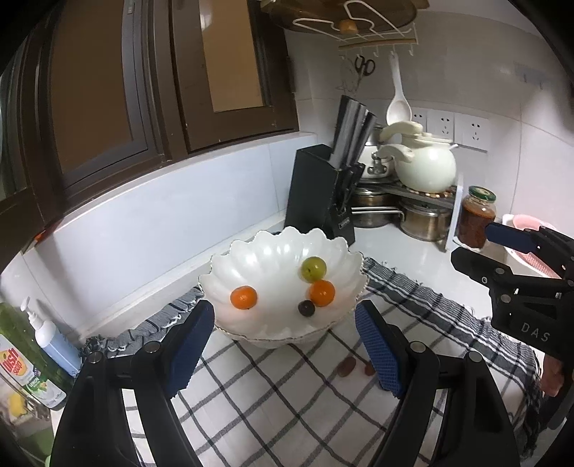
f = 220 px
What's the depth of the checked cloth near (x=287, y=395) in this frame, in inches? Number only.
9.5

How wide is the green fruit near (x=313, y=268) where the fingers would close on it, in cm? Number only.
4.7

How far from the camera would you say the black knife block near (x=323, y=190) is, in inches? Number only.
16.4

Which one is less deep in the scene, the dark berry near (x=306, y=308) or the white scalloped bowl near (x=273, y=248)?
dark berry

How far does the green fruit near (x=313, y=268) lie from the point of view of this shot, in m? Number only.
0.391

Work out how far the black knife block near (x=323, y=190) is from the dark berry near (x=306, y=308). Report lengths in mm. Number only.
223

